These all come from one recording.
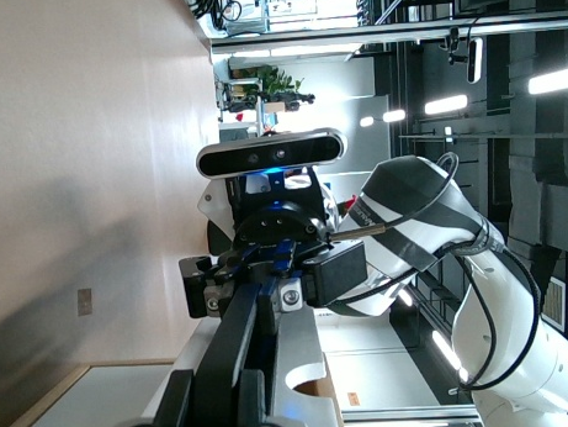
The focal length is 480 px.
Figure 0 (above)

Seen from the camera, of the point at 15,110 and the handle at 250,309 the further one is the point at 15,110.
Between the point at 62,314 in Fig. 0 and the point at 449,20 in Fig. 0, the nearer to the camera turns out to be the point at 62,314 in Fig. 0.
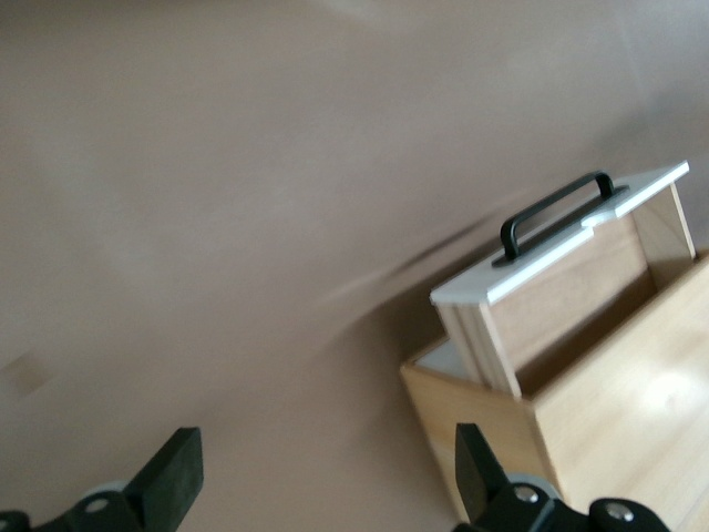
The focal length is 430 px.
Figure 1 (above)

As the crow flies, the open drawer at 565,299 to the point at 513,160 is 25 centimetres.
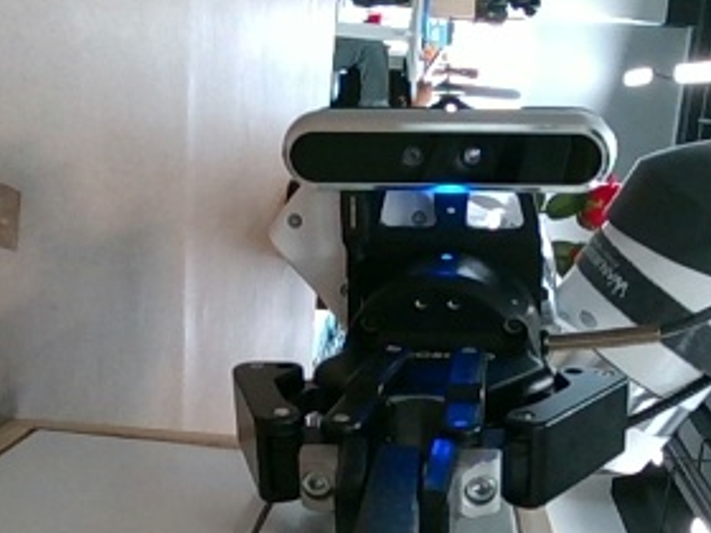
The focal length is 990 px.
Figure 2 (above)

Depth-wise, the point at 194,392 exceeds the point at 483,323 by 41 centimetres.
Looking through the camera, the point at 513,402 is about 30 centimetres away.
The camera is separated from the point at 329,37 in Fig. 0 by 138 centimetres.
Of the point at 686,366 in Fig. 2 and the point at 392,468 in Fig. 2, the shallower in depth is the point at 392,468 in Fig. 2.
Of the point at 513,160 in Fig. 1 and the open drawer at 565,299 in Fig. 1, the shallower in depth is the open drawer at 565,299 in Fig. 1.
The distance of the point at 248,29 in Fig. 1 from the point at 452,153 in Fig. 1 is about 29 centimetres.
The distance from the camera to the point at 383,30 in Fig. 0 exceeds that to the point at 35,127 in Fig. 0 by 103 centimetres.
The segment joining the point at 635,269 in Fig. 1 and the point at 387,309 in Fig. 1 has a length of 30 centimetres.
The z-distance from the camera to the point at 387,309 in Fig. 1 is 52 centimetres.
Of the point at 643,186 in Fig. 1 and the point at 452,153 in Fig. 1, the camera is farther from the point at 452,153 in Fig. 1.
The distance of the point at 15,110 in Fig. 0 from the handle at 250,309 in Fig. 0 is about 24 centimetres.
